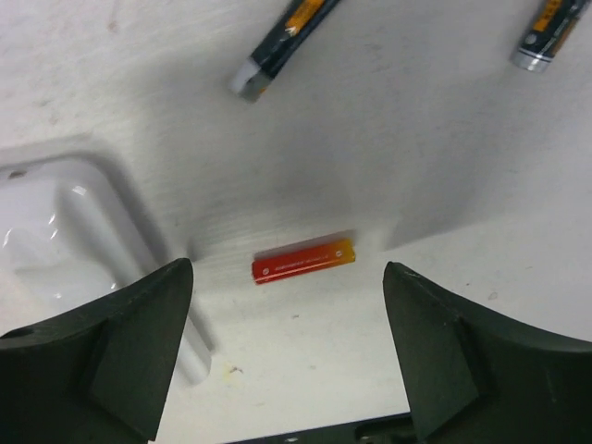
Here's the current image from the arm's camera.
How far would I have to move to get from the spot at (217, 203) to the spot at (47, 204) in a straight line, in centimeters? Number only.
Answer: 5.3
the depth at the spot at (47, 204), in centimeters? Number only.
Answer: 10.9
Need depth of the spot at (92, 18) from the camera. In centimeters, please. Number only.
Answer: 9.4
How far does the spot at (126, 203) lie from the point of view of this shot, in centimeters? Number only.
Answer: 13.2
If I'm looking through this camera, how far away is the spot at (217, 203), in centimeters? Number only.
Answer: 13.5
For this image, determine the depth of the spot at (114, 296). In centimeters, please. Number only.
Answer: 10.0
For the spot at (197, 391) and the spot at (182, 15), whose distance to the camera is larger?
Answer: spot at (197, 391)
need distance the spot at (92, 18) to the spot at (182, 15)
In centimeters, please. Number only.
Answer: 2.3
